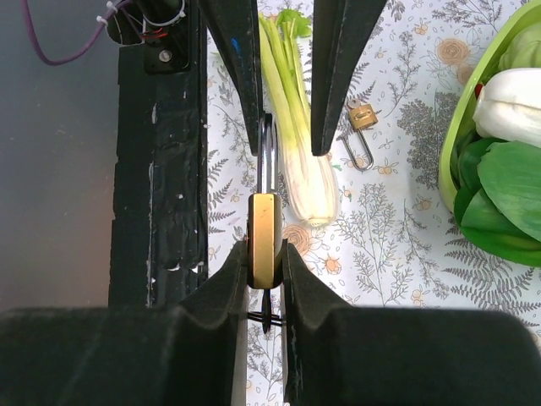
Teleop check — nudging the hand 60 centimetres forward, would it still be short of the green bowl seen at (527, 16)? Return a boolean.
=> false
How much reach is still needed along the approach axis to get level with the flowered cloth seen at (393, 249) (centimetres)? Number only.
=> 13.1
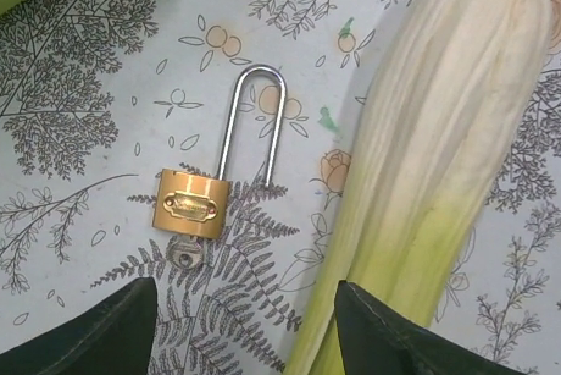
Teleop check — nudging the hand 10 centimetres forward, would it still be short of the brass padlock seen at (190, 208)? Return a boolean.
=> false
